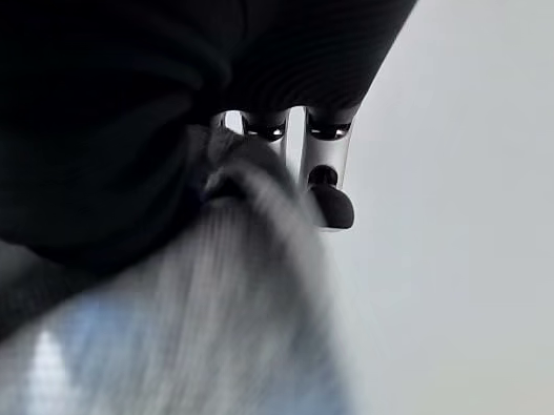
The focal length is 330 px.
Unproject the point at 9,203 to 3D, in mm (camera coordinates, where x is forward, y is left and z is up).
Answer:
(57, 48, 1)

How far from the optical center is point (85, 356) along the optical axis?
0.216 ft

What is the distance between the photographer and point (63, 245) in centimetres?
6.7

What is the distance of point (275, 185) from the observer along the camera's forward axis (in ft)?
0.305

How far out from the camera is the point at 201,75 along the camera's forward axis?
0.062 m

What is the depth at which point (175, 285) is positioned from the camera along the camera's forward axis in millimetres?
74

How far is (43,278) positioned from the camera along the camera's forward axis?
0.230 ft

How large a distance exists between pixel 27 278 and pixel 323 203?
9.0 cm

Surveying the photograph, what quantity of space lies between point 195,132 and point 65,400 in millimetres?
63

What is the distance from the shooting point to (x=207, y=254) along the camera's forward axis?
78mm

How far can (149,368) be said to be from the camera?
0.219 feet

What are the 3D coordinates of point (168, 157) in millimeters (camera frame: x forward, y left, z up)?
(65, 22, 10)

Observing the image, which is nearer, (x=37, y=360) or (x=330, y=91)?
(x=37, y=360)

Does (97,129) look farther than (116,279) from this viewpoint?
No

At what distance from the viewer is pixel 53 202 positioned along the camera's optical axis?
58mm

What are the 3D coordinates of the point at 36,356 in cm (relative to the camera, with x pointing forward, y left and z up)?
(6.5, 5.0, -3.1)

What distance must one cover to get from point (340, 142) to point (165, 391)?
96 mm

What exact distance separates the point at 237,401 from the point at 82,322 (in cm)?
3.7

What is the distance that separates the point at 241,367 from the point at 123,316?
28 mm

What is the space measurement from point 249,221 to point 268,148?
0.032 m
